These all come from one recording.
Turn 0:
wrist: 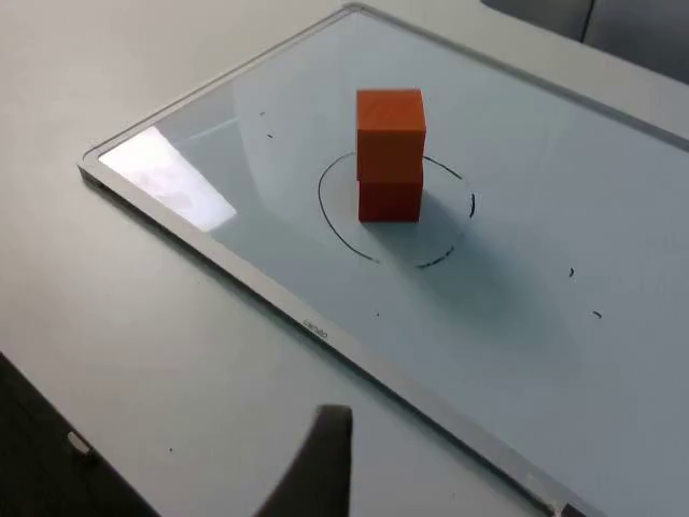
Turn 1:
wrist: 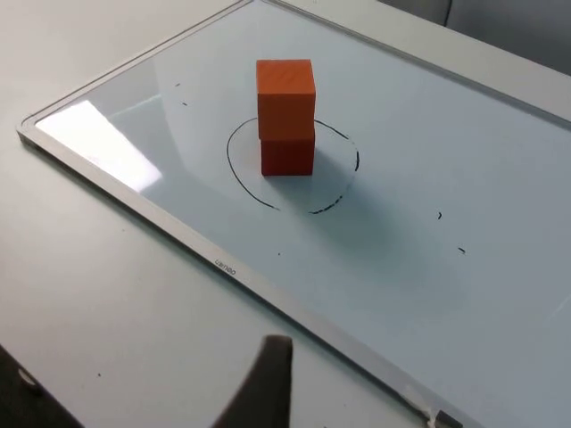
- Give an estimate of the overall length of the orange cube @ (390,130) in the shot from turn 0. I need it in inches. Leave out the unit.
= 4.2
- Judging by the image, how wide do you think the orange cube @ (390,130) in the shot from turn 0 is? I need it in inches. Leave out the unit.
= 1.9
